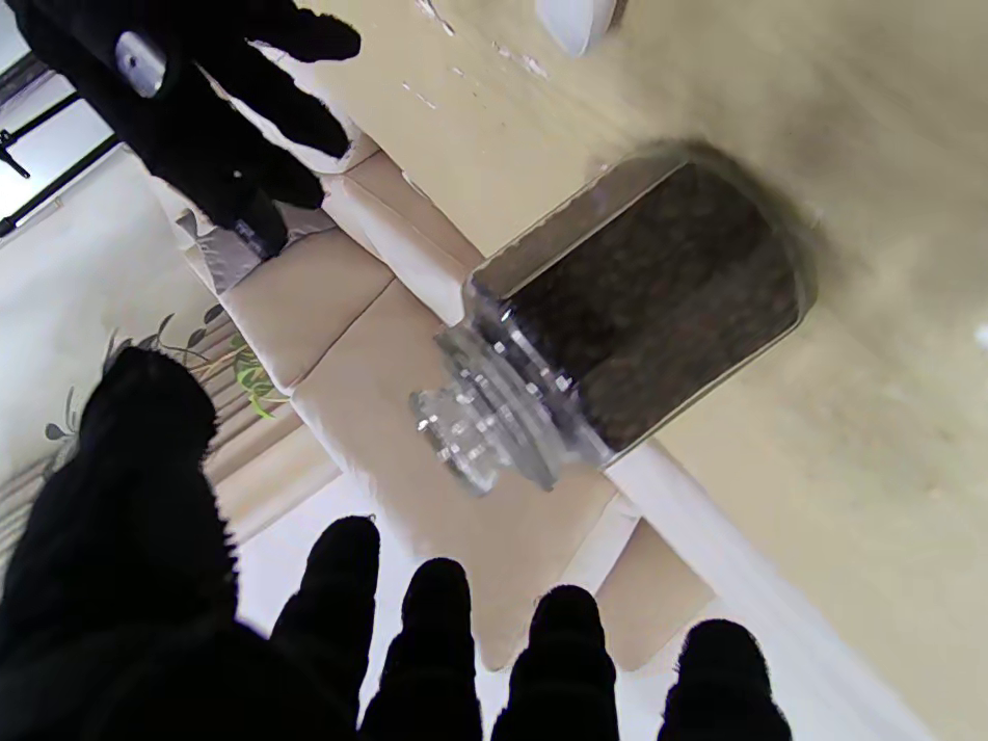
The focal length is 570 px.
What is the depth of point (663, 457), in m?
0.575
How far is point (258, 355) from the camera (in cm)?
72.1
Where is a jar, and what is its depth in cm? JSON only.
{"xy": [643, 292], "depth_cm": 22.9}
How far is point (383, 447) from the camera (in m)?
0.639
